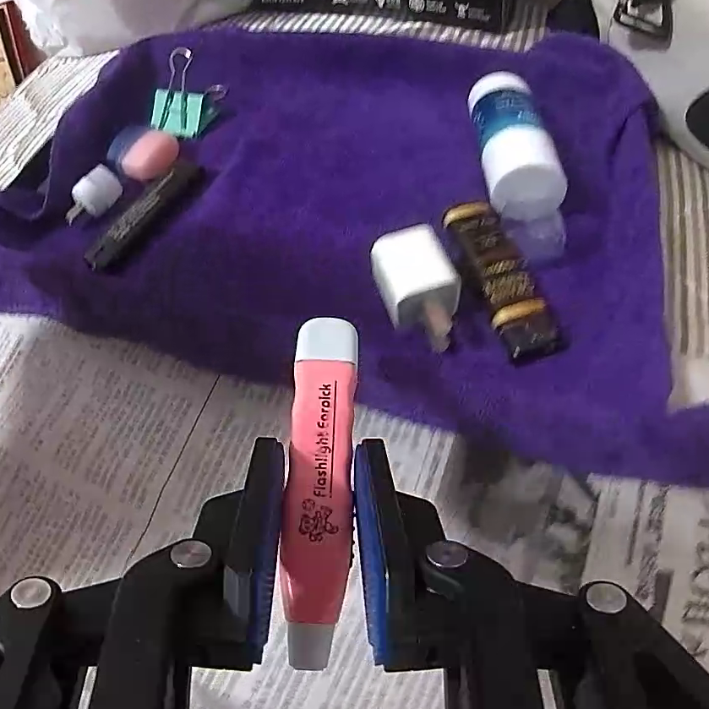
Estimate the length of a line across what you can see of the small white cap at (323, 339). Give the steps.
Actual span: about 1.5 cm
Edges: (298, 338), (358, 342)
Span in pixels = sqrt((358 - 298)^2 + (342 - 338)^2) = 60 px
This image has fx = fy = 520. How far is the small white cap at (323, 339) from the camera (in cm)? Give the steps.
Depth = focal length * actual span / span in pixels = 520 * 1.5 / 60 = 13.0 cm
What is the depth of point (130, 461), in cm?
20.0
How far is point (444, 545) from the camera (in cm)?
8.3
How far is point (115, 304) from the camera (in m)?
0.20
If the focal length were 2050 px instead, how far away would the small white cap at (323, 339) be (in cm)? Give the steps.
Depth = focal length * actual span / span in pixels = 2050 * 1.5 / 60 = 51.2 cm
